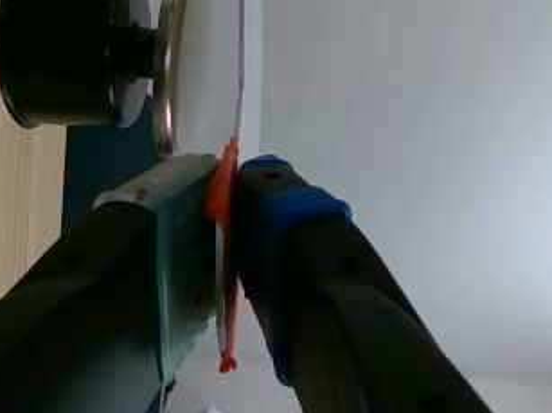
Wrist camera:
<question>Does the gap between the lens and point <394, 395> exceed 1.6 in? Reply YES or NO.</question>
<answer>YES.</answer>
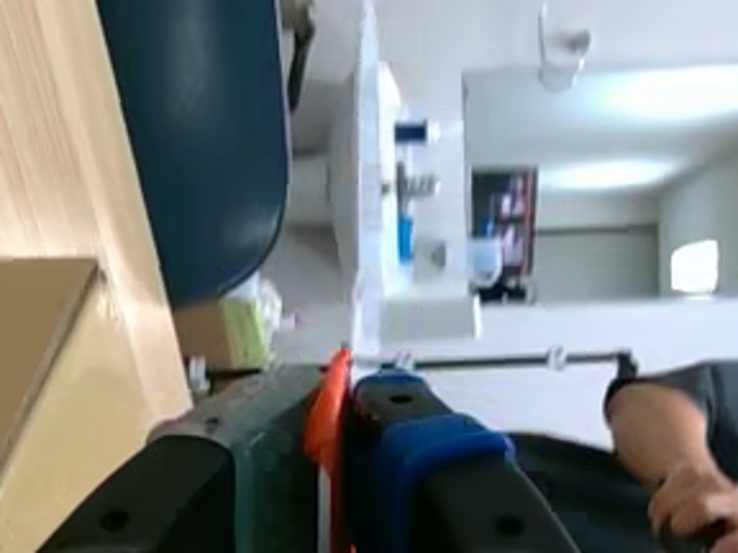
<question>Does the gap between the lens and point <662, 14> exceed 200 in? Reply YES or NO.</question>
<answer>NO.</answer>
